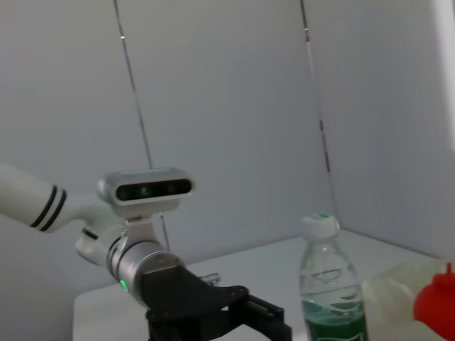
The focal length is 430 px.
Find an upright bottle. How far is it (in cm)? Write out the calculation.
Position in the image: (330, 291)
Opposite edges: (299, 283), (356, 275)
Apparent size = sqrt((356 - 299)**2 + (283 - 275)**2) = 58 px
Real size ~ 5.5 cm
Depth = focal length * real size / apparent size = 430 * 5.5 / 58 = 40.8 cm
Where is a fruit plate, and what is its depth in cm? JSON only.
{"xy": [391, 291], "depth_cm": 53.9}
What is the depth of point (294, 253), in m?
0.89
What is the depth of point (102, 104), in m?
0.87
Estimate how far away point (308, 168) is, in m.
0.99
